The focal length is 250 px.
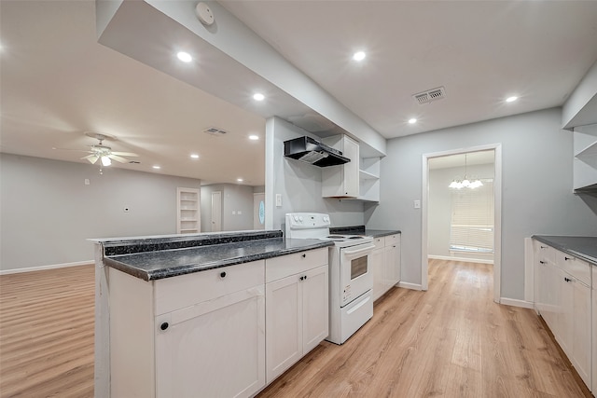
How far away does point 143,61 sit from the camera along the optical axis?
1.60 metres

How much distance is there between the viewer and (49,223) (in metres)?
5.35

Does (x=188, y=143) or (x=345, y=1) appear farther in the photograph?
(x=188, y=143)

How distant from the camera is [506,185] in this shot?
312 cm

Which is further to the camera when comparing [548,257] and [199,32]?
[548,257]

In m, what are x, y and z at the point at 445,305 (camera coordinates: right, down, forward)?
(1.83, 1.32, 3.06)

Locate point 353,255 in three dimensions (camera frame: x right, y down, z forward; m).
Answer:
(0.51, 0.53, 2.29)

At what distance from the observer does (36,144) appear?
4316mm

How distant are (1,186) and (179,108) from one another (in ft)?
16.3

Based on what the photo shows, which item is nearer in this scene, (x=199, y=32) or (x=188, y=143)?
(x=199, y=32)

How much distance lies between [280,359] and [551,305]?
8.01ft

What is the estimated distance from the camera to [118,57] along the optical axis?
1.96 m

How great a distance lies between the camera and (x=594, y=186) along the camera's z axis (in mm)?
2510

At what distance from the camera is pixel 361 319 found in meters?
2.46

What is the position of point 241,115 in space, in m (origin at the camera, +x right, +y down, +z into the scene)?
(-0.72, -1.06, 3.11)

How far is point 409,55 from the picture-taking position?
1972 mm

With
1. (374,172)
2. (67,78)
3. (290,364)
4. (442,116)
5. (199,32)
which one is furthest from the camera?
(374,172)

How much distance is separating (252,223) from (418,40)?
9334mm

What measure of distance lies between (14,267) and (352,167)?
684cm

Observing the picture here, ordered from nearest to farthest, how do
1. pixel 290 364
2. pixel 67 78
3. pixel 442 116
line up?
1. pixel 290 364
2. pixel 67 78
3. pixel 442 116

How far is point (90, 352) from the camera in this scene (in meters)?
2.05

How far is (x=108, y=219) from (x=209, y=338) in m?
6.62

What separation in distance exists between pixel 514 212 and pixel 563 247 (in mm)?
1385
